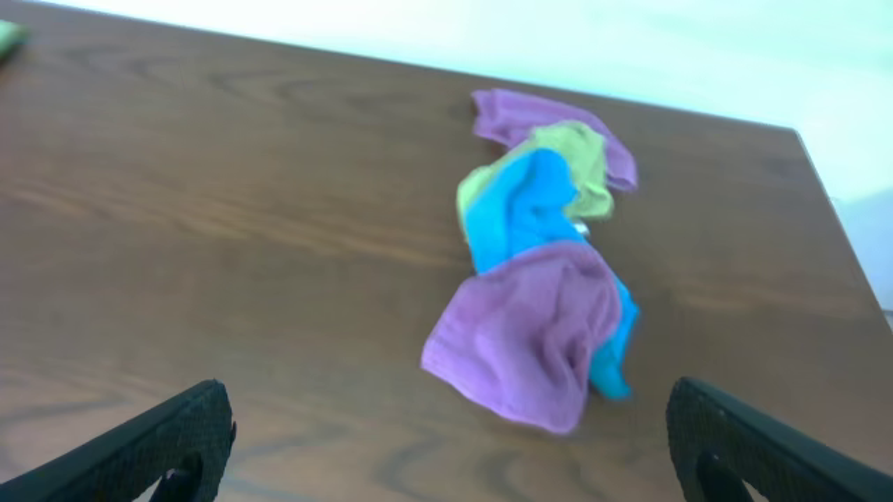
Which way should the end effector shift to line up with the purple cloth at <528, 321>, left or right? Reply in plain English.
Compared with the jaws, the purple cloth at <528, 321> is off to the right.
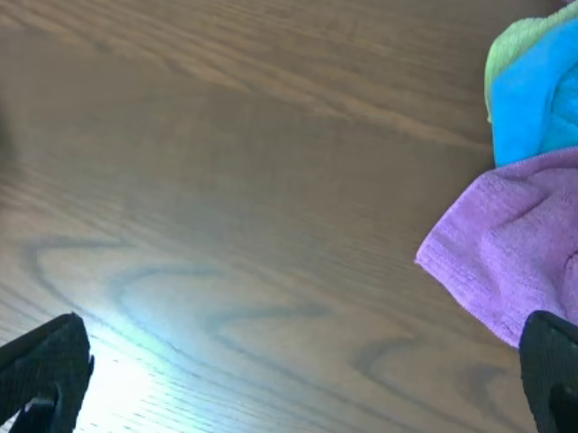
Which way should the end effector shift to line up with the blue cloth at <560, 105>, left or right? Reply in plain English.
Compared with the jaws, the blue cloth at <560, 105> is off to the right.
